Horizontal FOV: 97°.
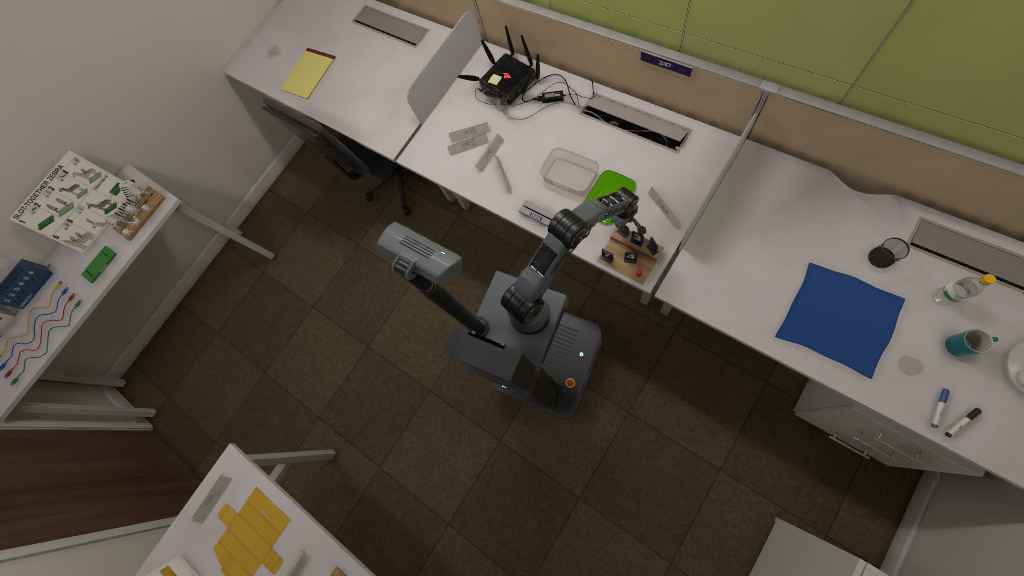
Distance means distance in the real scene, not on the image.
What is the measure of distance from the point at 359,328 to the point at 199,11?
6.372 ft

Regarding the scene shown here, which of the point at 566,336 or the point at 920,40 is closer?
the point at 920,40

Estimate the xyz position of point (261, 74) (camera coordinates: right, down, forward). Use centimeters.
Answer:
(-144.4, -123.0, 261.7)

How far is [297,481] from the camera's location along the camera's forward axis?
8.623ft

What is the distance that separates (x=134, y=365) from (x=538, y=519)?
2.889m

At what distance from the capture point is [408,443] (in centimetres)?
256.9

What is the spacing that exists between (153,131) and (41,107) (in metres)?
0.468

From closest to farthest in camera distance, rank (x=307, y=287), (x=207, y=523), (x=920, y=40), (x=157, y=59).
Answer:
(x=920, y=40), (x=207, y=523), (x=157, y=59), (x=307, y=287)

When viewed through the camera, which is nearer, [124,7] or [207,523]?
[207,523]

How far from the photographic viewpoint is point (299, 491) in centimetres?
260.8

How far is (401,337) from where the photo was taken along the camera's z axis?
2.772 meters

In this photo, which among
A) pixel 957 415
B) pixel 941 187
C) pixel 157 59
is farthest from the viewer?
pixel 157 59

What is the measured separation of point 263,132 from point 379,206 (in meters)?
0.945

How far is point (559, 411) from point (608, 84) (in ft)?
5.200

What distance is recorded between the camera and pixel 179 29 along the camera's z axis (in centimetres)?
242.9

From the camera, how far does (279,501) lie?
5.885 feet

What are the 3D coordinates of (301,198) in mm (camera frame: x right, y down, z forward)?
(-1503, -639, 3243)

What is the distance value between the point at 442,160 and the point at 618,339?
4.368ft

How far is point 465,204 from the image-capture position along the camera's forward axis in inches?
113.28

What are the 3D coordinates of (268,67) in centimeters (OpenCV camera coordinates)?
(-140.6, -127.4, 262.3)

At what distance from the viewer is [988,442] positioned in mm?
1453

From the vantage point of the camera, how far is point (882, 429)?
66.83 inches

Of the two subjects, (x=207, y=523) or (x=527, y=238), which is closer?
(x=207, y=523)
